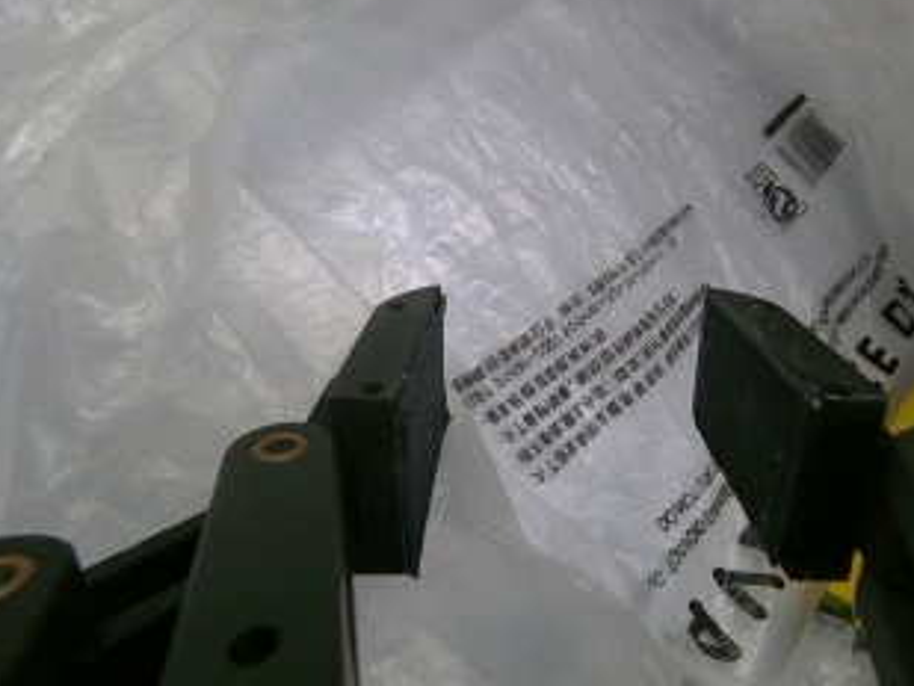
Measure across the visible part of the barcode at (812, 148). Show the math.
Actual size ≈ 2.1 cm
Endpoints: (787, 123), (829, 165)
Size in pixels = √((829 − 787)² + (165 − 123)²) = 59 px
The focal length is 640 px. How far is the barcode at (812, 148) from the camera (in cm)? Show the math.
Depth = focal length × actual size / size in pixels = 640 × 2.1 / 59 = 22.8 cm
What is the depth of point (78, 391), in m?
0.112
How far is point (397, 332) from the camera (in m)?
0.091
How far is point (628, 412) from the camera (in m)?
0.151
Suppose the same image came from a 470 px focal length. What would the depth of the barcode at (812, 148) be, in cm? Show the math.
Depth = focal length × actual size / size in pixels = 470 × 2.1 / 59 = 16.7 cm
